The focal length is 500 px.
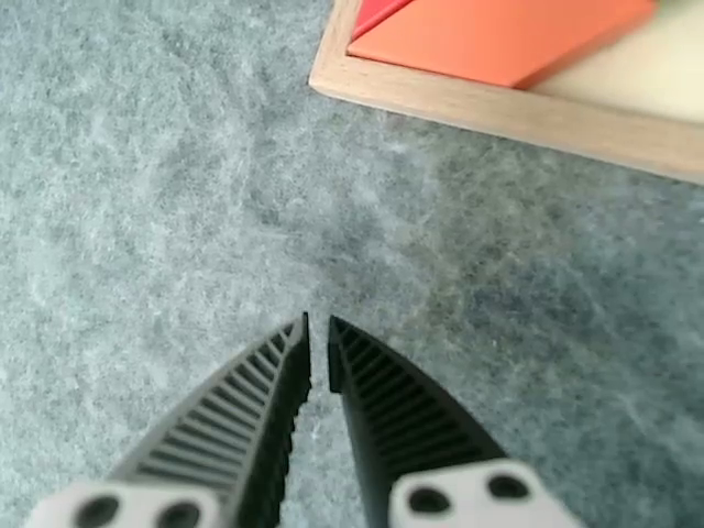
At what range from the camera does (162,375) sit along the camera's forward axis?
175 millimetres

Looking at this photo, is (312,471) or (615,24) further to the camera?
(312,471)

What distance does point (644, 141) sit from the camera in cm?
11.2

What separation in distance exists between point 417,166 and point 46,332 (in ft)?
0.535

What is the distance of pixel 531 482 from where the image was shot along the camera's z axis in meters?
0.071

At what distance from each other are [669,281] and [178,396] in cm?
15.0

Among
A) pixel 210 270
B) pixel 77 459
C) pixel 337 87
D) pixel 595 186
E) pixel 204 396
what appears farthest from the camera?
pixel 77 459

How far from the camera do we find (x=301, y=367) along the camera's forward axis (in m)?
0.120

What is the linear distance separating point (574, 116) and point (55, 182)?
192 millimetres

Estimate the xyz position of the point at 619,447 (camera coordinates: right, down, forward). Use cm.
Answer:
(6.3, 4.1, 11.7)

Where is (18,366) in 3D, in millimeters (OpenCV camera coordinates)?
(-139, 39, 208)

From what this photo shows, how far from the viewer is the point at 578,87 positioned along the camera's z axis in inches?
4.79

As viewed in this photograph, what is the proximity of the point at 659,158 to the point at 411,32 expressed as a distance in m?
0.069

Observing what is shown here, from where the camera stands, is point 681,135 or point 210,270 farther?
point 210,270

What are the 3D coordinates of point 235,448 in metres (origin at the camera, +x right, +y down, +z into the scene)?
(-0.020, 0.031, 0.087)

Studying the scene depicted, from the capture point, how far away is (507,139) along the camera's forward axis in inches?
5.13

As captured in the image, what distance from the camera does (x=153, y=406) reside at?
0.176 m

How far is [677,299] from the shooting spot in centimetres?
11.4

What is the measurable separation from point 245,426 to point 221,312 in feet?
0.260

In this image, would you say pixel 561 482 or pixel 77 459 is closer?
pixel 561 482

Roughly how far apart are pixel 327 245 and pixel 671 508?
108mm

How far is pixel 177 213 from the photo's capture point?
17.6 cm

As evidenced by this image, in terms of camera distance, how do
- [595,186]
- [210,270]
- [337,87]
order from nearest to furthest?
[595,186], [337,87], [210,270]
